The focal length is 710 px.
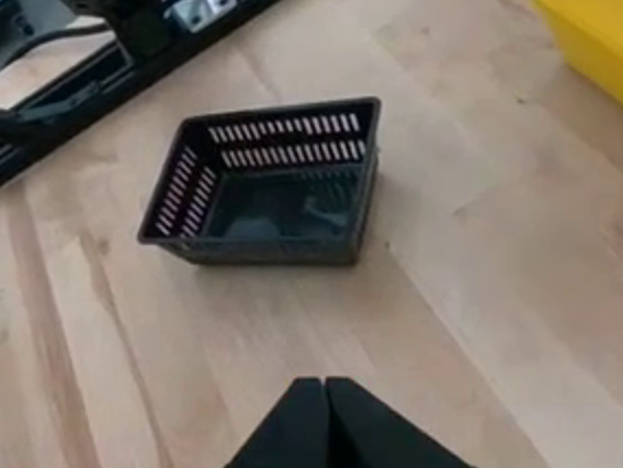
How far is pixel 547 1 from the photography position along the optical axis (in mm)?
455

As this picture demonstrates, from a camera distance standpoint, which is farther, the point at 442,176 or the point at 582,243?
the point at 442,176

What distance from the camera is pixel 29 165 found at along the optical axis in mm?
657

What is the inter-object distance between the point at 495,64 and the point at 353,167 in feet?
0.411

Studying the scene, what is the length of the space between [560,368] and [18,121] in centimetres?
49.8

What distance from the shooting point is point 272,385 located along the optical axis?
43.5 cm

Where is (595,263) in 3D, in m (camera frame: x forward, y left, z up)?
(0.413, -0.159, -0.017)

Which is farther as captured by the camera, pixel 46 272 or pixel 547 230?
pixel 46 272

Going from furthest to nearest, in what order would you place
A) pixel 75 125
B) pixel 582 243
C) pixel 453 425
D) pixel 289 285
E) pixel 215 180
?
pixel 75 125 → pixel 215 180 → pixel 289 285 → pixel 582 243 → pixel 453 425

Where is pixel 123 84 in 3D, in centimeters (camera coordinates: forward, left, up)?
(65.0, 17.3, 13.7)

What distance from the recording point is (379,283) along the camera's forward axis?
452 mm

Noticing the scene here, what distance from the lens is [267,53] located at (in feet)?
2.051

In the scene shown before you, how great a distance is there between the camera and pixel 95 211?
587 mm

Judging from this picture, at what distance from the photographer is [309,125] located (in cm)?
49.8

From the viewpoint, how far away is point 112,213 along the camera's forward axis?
1.893 feet

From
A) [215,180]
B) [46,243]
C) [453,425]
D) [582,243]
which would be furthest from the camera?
[46,243]

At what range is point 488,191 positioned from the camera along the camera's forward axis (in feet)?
1.528

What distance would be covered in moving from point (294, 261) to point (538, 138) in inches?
6.93

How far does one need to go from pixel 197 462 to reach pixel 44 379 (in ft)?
0.495

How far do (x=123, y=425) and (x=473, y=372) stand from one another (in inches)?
8.88

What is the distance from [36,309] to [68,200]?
10.9 cm

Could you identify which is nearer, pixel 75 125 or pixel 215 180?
pixel 215 180

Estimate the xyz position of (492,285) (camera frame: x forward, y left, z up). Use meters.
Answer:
(0.426, -0.106, -0.031)
